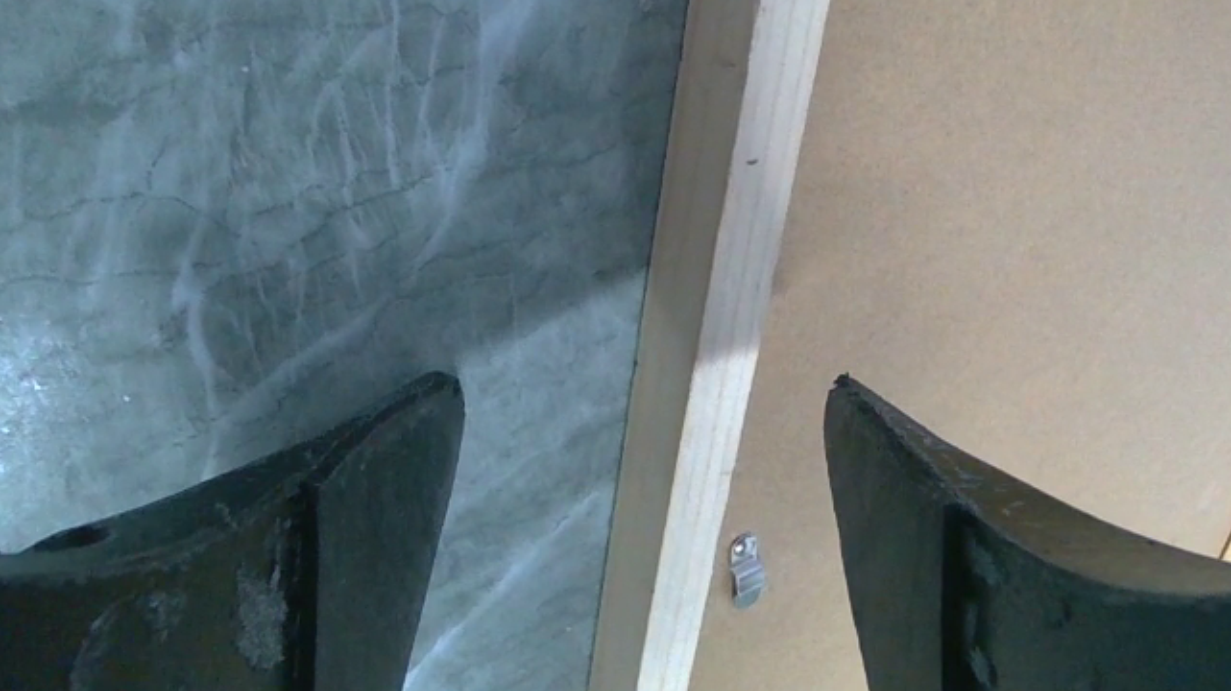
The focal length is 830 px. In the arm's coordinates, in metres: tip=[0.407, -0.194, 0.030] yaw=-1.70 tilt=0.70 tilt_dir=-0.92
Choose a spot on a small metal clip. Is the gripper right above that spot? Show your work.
Small metal clip: pixel (742, 549)
Where the gripper would land: (589, 345)
Gap right in the picture ≈ 0.037 m
Gap up in the picture ≈ -0.065 m
Picture right, in the arm's axes = (cos(yaw), sin(yaw)) = (cos(-1.70), sin(-1.70)) = (-0.129, -0.992)
Picture up, in the arm's axes = (-sin(yaw), cos(yaw)) = (0.992, -0.129)
Move = gap right × picture right + gap up × picture up = 0.037 × (-0.129, -0.992) + (-0.065) × (0.992, -0.129) = (-0.069, -0.028) m
New position = tip + move = (0.407, -0.194) + (-0.069, -0.028) = (0.338, -0.222) m
Length of the move = √((-0.069)² + (-0.028)²) = 0.074 m
Lined up (within 0.02 m)? 0.074 ≥ 0.02, so no
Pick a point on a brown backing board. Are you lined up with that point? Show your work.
Brown backing board: pixel (1155, 12)
Where the gripper would land: (589, 345)
Gap right in the picture ≈ 0.145 m
Gap up in the picture ≈ 0.058 m
Picture right, in the arm's axes = (cos(yaw), sin(yaw)) = (cos(-1.70), sin(-1.70)) = (-0.129, -0.992)
Picture up, in the arm's axes = (-sin(yaw), cos(yaw)) = (0.992, -0.129)
Move = gap right × picture right + gap up × picture up = 0.145 × (-0.129, -0.992) + 0.058 × (0.992, -0.129) = (0.039, -0.151) m
New position = tip + move = (0.407, -0.194) + (0.039, -0.151) = (0.446, -0.345) m
Length of the move = √(0.039² + (-0.151)²) = 0.156 m
Lined up (within 0.02 m)? 0.156 ≥ 0.02, so no
